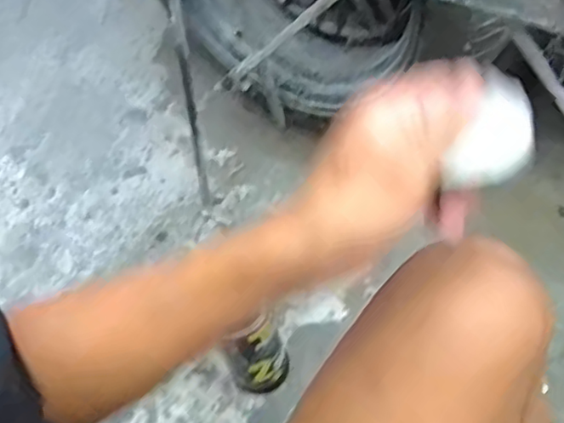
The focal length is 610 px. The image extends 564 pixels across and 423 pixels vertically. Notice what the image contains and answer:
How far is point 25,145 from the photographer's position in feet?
4.03

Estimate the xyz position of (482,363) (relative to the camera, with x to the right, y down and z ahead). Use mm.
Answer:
(114, 87, 328)

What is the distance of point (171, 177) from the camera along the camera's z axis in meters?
1.15

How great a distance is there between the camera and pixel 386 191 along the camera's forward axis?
11.44 inches

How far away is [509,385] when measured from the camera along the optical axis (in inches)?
13.74

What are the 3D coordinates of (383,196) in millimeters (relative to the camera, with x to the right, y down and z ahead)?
(50, -7, 291)

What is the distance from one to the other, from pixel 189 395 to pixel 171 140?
514 mm

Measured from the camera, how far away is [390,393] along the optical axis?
1.154 feet

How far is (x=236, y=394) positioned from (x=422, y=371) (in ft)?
1.87

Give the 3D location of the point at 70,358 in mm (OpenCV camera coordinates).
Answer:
(-109, 78, 341)

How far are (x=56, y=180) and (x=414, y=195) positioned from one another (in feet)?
3.21

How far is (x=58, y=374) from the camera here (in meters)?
0.34

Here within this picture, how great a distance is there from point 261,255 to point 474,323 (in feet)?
0.42

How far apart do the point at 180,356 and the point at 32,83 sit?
1117mm

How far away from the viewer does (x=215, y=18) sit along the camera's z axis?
3.694 feet

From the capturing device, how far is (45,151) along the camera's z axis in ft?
3.96

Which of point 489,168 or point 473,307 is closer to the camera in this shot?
point 489,168

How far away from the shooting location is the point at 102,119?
124.7 cm
